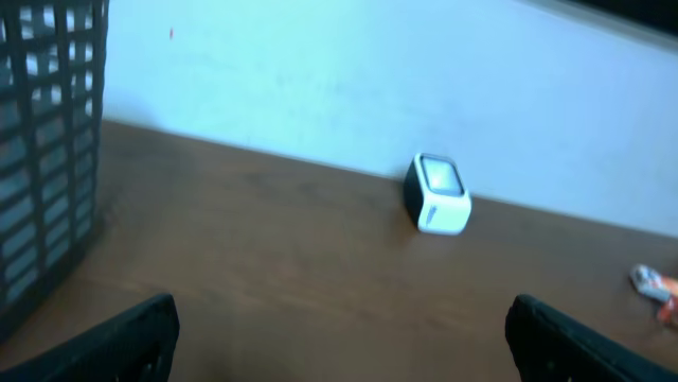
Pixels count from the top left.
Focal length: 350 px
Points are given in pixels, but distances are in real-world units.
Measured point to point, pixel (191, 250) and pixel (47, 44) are 24.4 cm apart.
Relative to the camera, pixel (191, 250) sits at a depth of 39.0 cm.
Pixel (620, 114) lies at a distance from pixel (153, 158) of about 84.1 cm.
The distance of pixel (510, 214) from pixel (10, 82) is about 73.1 cm.
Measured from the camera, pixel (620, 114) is 65.5 cm away.
